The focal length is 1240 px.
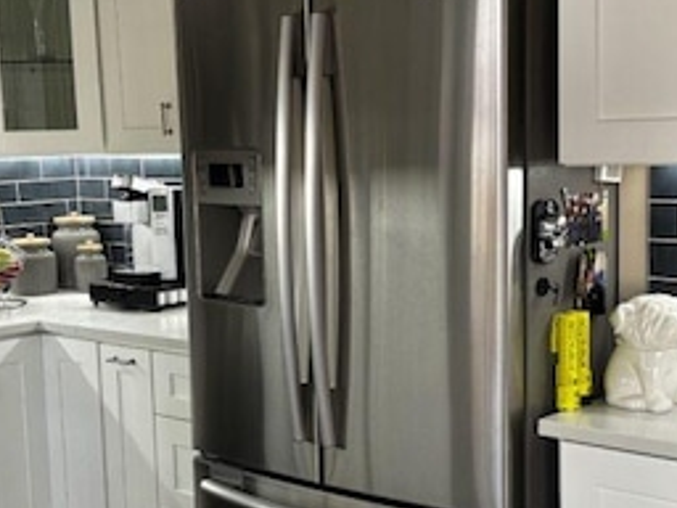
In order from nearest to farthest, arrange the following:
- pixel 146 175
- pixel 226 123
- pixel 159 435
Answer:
pixel 226 123
pixel 159 435
pixel 146 175

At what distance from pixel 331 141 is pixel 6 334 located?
5.33 feet

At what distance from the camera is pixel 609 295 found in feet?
8.62

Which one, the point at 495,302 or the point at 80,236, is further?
the point at 80,236

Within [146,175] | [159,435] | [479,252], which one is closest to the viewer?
[479,252]

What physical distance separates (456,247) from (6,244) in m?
2.23

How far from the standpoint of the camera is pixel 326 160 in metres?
2.51

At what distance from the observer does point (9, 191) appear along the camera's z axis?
4.43m

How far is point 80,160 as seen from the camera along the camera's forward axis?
4523mm

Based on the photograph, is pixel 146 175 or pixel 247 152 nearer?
pixel 247 152

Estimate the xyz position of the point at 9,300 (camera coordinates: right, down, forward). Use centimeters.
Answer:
(-106, 15, 404)

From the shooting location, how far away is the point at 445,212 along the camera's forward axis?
2345 millimetres

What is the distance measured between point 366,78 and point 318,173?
21cm

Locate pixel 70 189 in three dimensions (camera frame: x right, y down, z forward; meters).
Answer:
(-0.97, -0.23, 4.55)

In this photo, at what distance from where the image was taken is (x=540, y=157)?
236 cm

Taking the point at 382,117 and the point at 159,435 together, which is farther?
the point at 159,435

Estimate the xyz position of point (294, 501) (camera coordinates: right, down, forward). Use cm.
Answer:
(-9, 54, 269)

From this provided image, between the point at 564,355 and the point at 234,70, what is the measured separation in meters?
0.95

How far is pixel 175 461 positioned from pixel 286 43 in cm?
139

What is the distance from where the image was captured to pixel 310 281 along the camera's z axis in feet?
8.30

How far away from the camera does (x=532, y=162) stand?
7.66ft

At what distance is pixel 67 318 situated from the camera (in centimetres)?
376

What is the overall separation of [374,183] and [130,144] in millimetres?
1724
